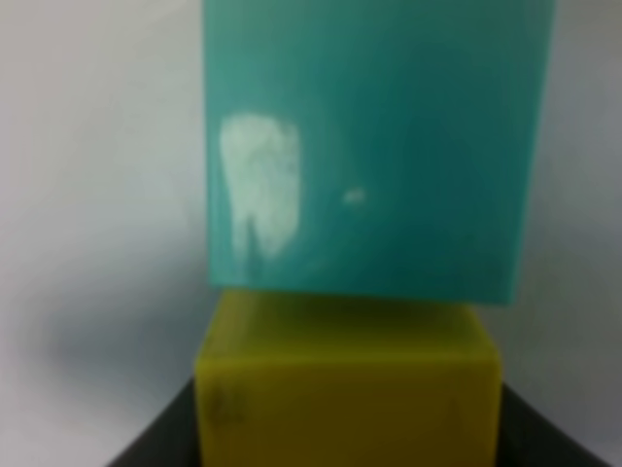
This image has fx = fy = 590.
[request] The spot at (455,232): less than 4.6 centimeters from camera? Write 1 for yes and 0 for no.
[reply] 0
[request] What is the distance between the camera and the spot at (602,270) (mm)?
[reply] Estimated at 113 millimeters.
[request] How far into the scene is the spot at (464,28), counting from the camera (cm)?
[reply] Somewhere near 7.2 centimeters.
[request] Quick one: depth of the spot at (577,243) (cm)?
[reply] I'd say 11.2 centimeters.
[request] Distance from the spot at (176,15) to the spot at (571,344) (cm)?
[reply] Close to 9.8 centimeters.
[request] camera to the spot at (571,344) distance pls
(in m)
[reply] I'd estimate 0.117 meters.
